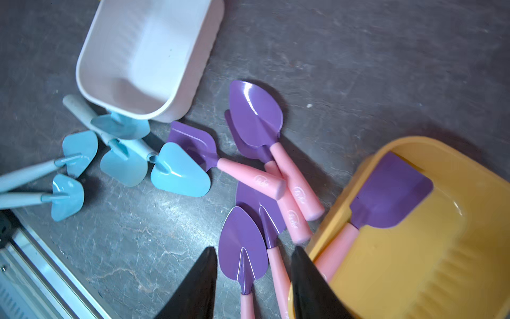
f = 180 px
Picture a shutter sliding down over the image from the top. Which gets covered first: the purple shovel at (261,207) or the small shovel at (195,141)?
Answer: The small shovel.
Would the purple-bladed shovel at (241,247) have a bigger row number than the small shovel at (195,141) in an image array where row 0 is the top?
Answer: Yes.
